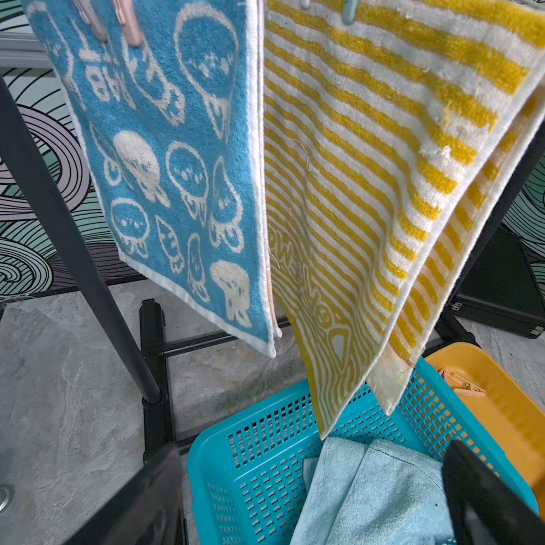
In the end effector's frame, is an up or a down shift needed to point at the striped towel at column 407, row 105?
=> up
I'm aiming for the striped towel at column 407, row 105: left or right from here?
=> right
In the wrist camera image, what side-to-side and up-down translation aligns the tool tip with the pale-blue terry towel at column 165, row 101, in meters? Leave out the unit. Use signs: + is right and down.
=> (-0.100, -0.095)
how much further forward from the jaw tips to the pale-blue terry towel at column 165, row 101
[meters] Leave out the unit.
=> 0.174
